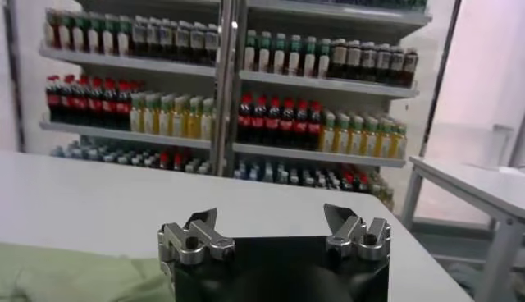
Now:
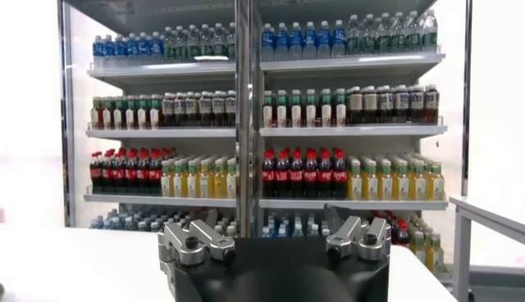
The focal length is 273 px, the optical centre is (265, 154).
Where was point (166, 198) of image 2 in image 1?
[135, 133]
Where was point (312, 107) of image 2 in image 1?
[296, 54]
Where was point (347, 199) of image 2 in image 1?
[317, 151]
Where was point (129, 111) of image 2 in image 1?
[92, 32]
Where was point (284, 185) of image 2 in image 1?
[259, 132]
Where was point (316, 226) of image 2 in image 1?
[285, 173]
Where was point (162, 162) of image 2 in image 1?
[132, 96]
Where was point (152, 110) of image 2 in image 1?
[121, 35]
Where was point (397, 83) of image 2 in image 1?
[381, 41]
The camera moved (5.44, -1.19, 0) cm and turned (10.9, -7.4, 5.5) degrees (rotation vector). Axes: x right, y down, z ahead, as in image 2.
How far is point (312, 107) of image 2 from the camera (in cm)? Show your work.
In image 1: (296, 54)
Lens distortion: small
With the camera's turn undone = (296, 54) rotated by (-10.9, 7.4, -5.5) degrees = (323, 104)
Parallax in x = 323 − 312 = 11 px
Pixels from centre = 323 − 265 = 58 px
Depth = (focal length × move right − pixels from centre × move ahead) ÷ parallax = (273 × 5.44 − 58 × 0) ÷ 11 = (1485.12 − 0) ÷ 11 = 1485.12 ÷ 11 = 135.0 cm
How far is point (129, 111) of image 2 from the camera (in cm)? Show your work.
In image 1: (92, 32)
Lens distortion: small
With the camera's turn undone = (92, 32) rotated by (-10.9, 7.4, -5.5) degrees = (139, 109)
Parallax in x = 139 − 129 = 10 px
Pixels from centre = 139 − 265 = -126 px
Depth = (focal length × move right − pixels from centre × move ahead) ÷ parallax = (273 × 5.44 − (-126) × 0) ÷ 10 = (1485.12 − 0) ÷ 10 = 1485.12 ÷ 10 = 148.5 cm
